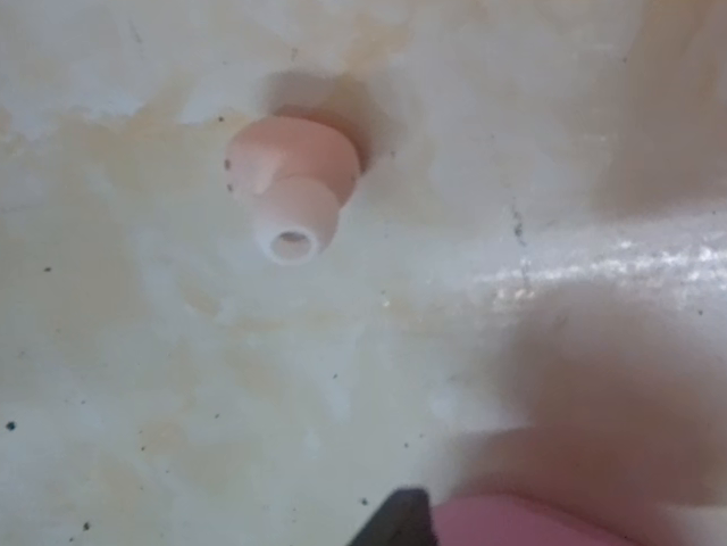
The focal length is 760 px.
Q1. Estimate the depth separation of point (364, 504) relative to point (536, 394). Answer in centimeters.
A1. Roughly 3.7 centimeters

Q2. Point (49, 175) or point (486, 471): which one is farther away from the camera?
A2. Point (49, 175)

Q3. Given point (139, 399) and point (691, 462), return the one farther from the camera.
A3. Point (139, 399)

Q4. From the camera, how far is point (192, 503), in centimeters?
A4. Roughly 21.1 centimeters

